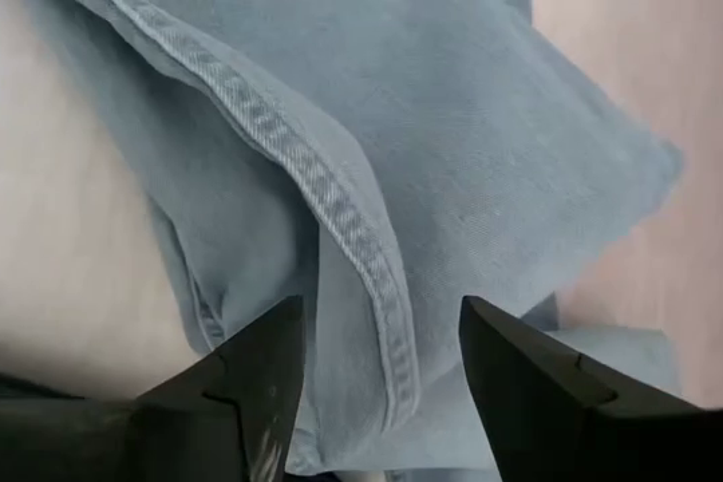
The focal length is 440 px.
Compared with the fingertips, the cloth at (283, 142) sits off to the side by 2.9 centimeters left.
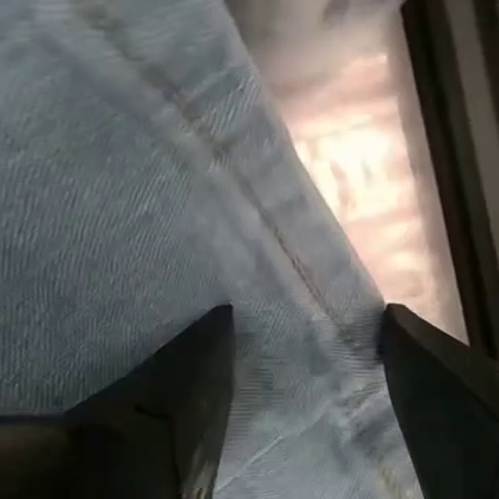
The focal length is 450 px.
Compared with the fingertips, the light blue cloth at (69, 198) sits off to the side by 5.3 centimeters left.
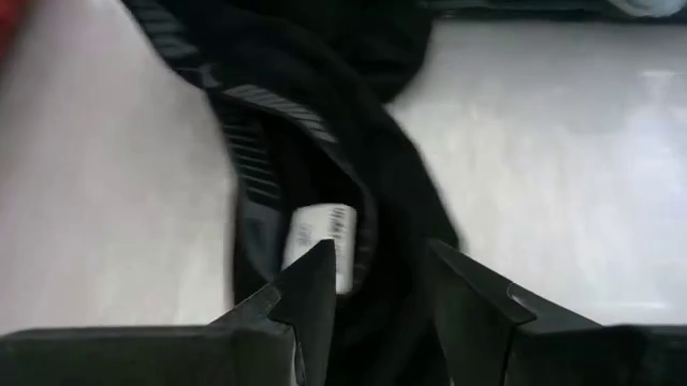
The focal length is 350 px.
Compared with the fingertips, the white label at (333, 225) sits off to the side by 1.8 centimeters left.
